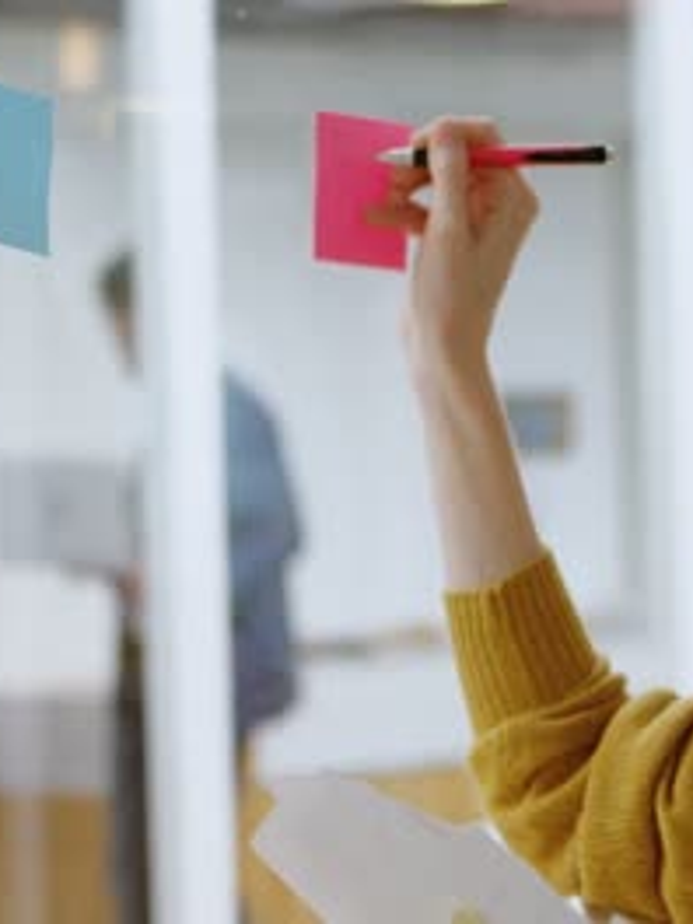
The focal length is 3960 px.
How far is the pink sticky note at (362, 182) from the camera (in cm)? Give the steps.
Edge pixels: (364, 116), (356, 266)
Physical size ≈ 7.3 cm
Apparent size = √((364 − 356)² + (266 − 116)²) = 150 px
Distance from the camera = focal length × physical size ÷ apparent size = 3960 × 7.3 ÷ 150 = 192.7 cm
